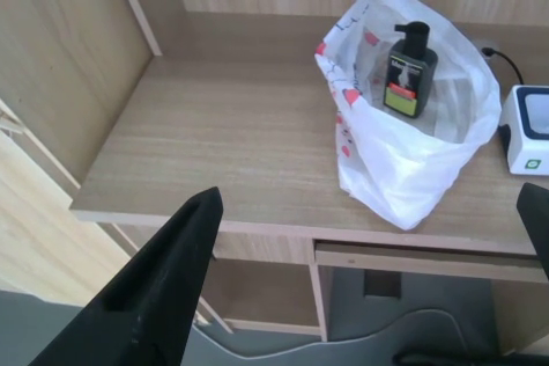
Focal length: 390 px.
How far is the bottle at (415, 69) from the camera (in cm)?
51.4
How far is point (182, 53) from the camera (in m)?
0.67
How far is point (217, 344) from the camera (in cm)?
108.2
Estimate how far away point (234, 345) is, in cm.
107.8
